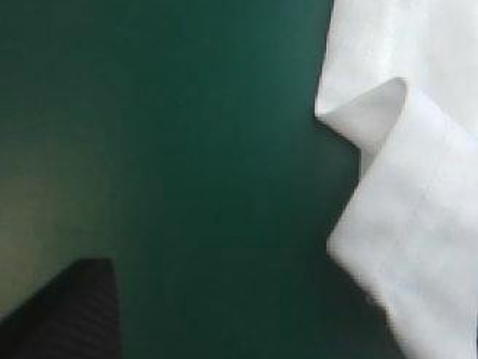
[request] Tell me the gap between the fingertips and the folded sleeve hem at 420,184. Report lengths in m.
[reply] 0.090 metres
